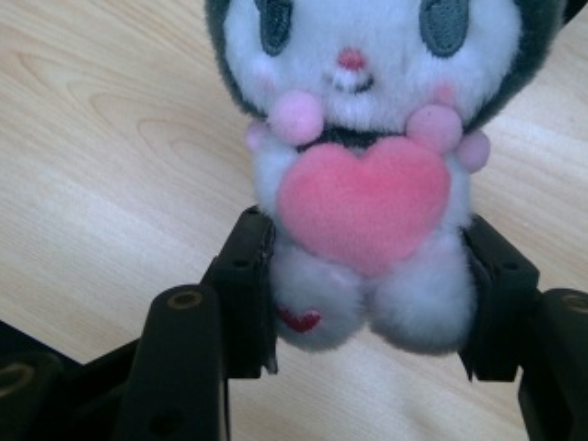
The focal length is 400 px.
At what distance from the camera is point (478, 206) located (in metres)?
0.216

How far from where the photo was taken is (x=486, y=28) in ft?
0.226

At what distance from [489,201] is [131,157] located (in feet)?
0.662

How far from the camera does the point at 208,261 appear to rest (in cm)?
23.0

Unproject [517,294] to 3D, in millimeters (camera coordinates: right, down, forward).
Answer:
(41, 14, 70)

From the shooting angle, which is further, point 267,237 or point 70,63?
point 70,63

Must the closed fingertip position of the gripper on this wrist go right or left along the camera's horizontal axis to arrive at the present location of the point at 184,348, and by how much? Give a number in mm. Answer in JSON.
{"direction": "left", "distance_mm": 34}

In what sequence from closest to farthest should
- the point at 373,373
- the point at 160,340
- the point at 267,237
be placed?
the point at 160,340
the point at 267,237
the point at 373,373

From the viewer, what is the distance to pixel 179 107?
22.6 centimetres

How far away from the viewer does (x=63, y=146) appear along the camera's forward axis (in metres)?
0.234

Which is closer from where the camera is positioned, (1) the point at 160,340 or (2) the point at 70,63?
(1) the point at 160,340

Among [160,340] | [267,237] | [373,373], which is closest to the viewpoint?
[160,340]

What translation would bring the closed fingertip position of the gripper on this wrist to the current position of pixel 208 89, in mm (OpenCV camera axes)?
(-64, -79, 113)

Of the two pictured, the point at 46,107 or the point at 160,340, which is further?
the point at 46,107

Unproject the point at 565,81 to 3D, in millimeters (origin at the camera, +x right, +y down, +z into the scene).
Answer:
(149, -76, 207)

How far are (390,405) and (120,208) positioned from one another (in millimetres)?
191

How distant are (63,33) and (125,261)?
131 millimetres

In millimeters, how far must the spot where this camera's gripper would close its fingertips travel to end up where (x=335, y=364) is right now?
140

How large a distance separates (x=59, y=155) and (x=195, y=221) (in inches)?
3.36

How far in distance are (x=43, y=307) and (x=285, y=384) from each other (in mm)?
147

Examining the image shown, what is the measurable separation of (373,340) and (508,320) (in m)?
0.162

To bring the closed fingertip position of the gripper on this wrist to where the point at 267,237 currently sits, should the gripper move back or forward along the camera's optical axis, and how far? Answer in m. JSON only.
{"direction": "back", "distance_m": 0.025}

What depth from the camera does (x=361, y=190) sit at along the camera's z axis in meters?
0.071

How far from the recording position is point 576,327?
60 millimetres

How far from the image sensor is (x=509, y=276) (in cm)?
6.9

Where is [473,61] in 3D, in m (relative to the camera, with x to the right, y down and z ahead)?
(0.033, -0.029, 0.071)

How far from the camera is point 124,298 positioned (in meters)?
0.236
